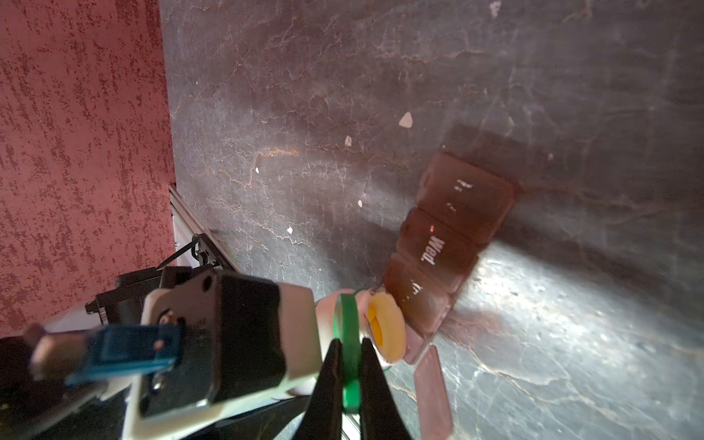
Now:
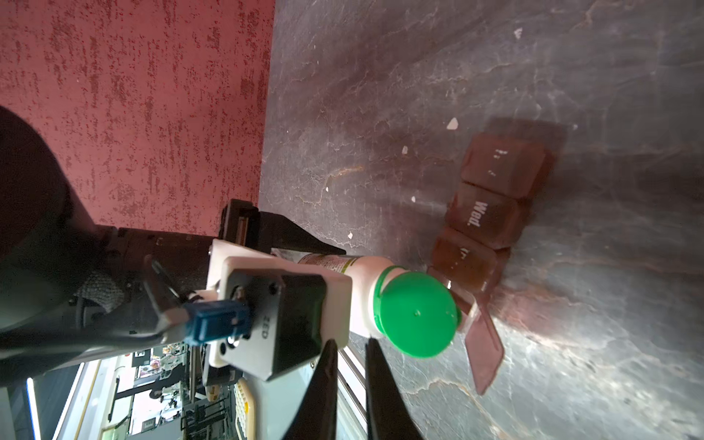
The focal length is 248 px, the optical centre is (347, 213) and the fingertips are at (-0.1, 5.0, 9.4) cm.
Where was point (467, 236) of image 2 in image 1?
[420, 271]
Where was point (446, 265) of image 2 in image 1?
[397, 293]
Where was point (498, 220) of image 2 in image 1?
[454, 262]
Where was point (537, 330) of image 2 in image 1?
[485, 358]
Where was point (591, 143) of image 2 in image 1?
[565, 180]
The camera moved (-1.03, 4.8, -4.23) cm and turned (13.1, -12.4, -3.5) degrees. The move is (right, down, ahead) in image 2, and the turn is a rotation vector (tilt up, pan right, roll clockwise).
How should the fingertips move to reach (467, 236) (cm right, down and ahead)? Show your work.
In image 1: (420, 271)
Lens distortion: small
Without the rotation = (420, 271) rotated by (-13.1, 12.4, 3.5) degrees = (487, 352)
Parallax in y = 352 - 236 = 116 px
Pixels from centre = 352 - 213 = 139 px
Depth = (focal length * move down - pixels from centre * move ahead) / parallax = (248 * 4.8 - 139 * (-4.23)) / 116 = (1190.4 - (-587.97)) / 116 = 1778.37 / 116 = 15.3 cm
Right of the camera = (x - centre x) * depth / focal length = (467 - 347) * 15.3 / 248 = 7.4 cm
Down from the camera = (y - centre y) * depth / focal length = (236 - 213) * 15.3 / 248 = 1.4 cm
From the fingertips = (right, down, depth) - fingertips = (7.4, 1.4, 15.3) - (-0.1, 5.0, 9.4) = (7.5, -3.6, 5.9) cm
Would the fingertips close on that exact spot? no
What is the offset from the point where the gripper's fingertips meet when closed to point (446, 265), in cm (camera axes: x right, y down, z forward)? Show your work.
In image 1: (397, 293)
Lens distortion: small
Without the rotation = (397, 293) rotated by (-13.1, 12.4, 3.5) degrees = (458, 377)
Parallax in y = 377 - 265 = 112 px
Pixels from centre = 377 - 213 = 164 px
Depth = (focal length * move down - pixels from centre * move ahead) / parallax = (248 * 4.8 - 164 * (-4.23)) / 112 = (1190.4 - (-693.72)) / 112 = 1884.12 / 112 = 16.8 cm
Right of the camera ~ 6.7 cm
Down from the camera ~ 3.3 cm
From the fingertips = (right, down, depth) - fingertips = (6.7, 3.3, 16.8) - (-0.1, 5.0, 9.4) = (6.8, -1.7, 7.4) cm
Would the fingertips close on that exact spot? no
